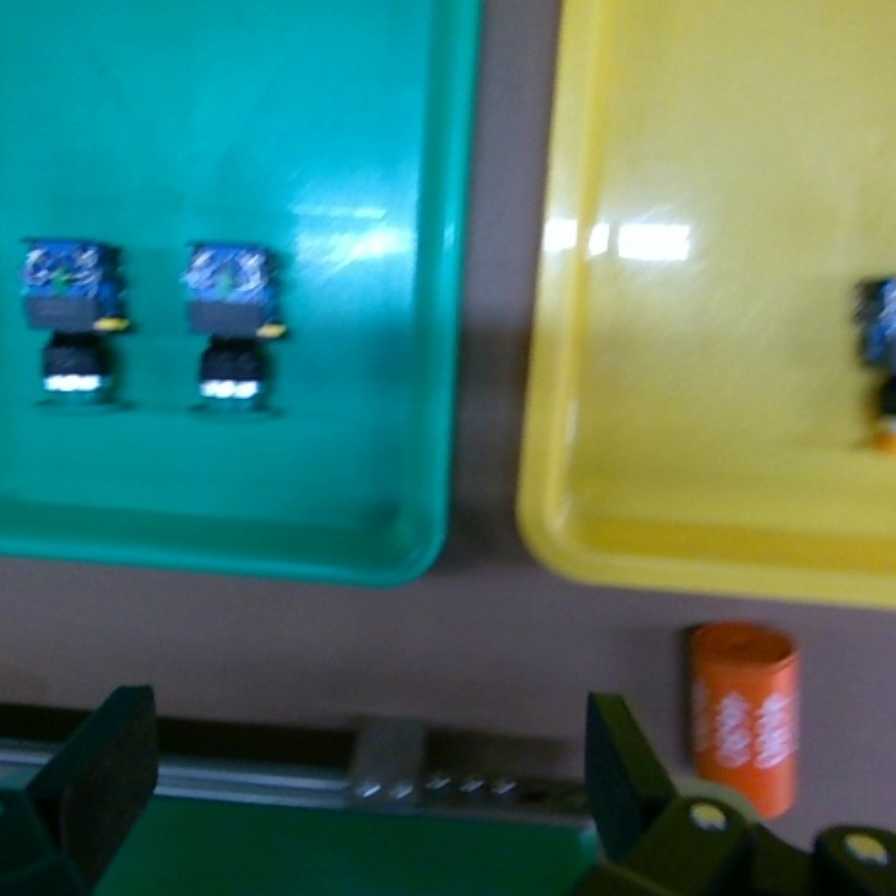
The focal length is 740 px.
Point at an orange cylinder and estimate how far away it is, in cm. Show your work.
Pixel: (745, 663)
Endpoints: (745, 623), (745, 794)
Span in pixels = 794 − 623 = 171 px
Actual span ≈ 7.8 cm
Depth = focal length × actual span ÷ span in pixels = 740 × 7.8 ÷ 171 = 33.8 cm
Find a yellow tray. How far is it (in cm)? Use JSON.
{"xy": [777, 141], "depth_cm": 31.3}
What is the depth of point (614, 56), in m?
0.31
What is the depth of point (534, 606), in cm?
36.5
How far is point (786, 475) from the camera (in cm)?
34.5
